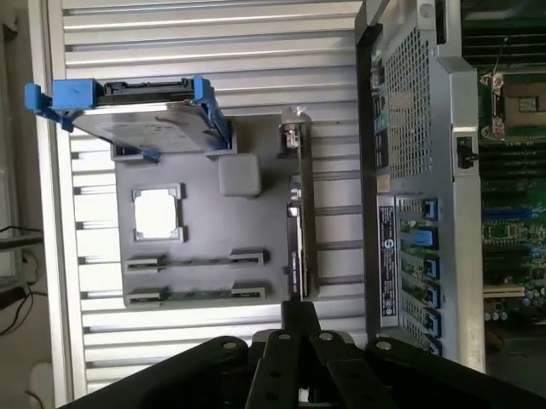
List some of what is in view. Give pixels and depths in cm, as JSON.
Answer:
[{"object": "ram", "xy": [197, 295], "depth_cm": 36.7}]

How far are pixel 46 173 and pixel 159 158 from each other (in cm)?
13.2

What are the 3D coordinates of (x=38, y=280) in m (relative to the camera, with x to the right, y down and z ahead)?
(-0.893, 0.277, 1.269)

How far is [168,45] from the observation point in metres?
0.378

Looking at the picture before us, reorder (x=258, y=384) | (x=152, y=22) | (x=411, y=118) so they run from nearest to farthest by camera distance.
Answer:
(x=258, y=384) < (x=411, y=118) < (x=152, y=22)

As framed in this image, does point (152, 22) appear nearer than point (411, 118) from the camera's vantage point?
No

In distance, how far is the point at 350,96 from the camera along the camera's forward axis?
37.7cm

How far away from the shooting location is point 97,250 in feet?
1.239

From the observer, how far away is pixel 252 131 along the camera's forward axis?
1.213ft

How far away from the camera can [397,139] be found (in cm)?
29.7

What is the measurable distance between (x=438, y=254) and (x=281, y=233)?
174mm

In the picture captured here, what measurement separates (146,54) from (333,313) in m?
0.364

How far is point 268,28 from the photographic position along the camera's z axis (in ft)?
1.238

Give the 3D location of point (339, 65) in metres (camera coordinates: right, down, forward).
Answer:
(0.075, -0.162, 0.377)

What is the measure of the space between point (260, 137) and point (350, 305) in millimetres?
214

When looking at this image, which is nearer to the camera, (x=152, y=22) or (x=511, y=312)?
(x=511, y=312)

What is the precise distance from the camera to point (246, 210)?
0.369m

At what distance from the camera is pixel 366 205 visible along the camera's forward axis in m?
0.361
